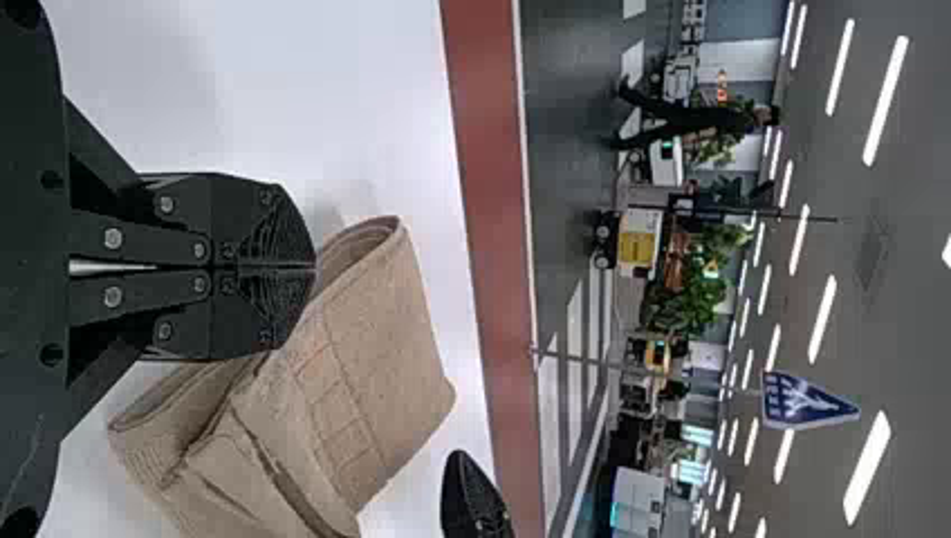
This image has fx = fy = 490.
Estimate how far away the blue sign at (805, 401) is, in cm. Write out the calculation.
Actual span ≈ 47.0 cm
Opposite edges: (763, 401), (846, 401)
Span in pixels = 846 − 763 = 83 px
Depth = focal length × actual span / span in pixels = 490 × 47.0 / 83 = 277.5 cm
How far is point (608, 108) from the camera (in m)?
5.62
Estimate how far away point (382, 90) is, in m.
0.37
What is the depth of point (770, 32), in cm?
1181.2
